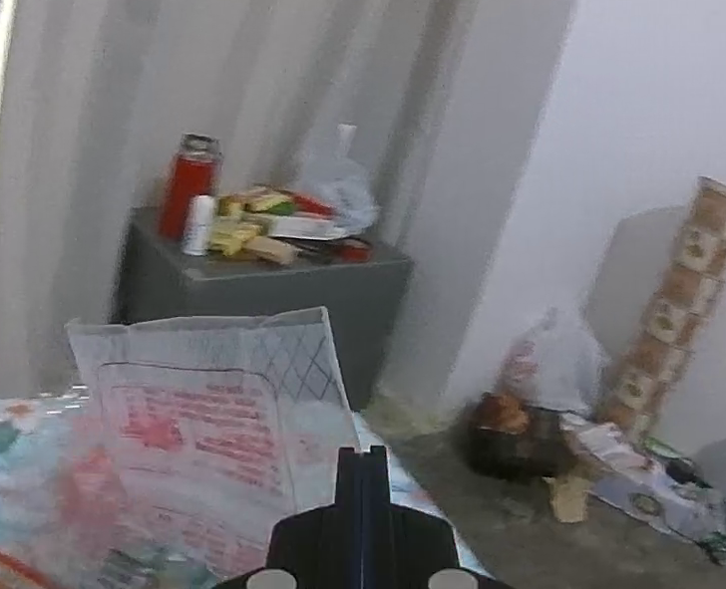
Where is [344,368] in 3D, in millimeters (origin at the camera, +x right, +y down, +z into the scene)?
(-41, 164, 1369)

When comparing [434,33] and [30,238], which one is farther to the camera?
[434,33]

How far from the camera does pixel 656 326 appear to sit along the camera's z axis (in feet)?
4.772

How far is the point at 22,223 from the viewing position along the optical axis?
95.0 cm

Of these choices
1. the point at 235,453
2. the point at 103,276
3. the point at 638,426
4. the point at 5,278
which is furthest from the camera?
the point at 638,426

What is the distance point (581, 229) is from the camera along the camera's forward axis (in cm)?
156.6

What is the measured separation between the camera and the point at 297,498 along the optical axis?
0.144 m

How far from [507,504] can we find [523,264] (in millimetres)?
574

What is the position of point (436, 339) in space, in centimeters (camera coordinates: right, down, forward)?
(18.0, 11.0, 150.4)

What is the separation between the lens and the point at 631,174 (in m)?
1.606

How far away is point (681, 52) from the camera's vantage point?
147.2 cm

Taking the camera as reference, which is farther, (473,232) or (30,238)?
(473,232)

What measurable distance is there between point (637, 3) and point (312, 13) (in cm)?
78.4

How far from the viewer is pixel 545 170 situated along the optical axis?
135.0 centimetres

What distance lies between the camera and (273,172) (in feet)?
4.636

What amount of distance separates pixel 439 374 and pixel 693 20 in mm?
1240

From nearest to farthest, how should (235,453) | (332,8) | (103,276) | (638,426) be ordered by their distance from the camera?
(235,453) < (103,276) < (332,8) < (638,426)

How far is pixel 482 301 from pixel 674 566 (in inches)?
31.17

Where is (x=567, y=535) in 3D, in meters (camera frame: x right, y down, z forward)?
(0.458, 0.534, 1.240)

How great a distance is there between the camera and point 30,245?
3.226 feet

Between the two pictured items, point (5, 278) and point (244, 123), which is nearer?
point (5, 278)

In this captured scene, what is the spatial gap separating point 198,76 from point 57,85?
0.339 meters

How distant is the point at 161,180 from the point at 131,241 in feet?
0.452
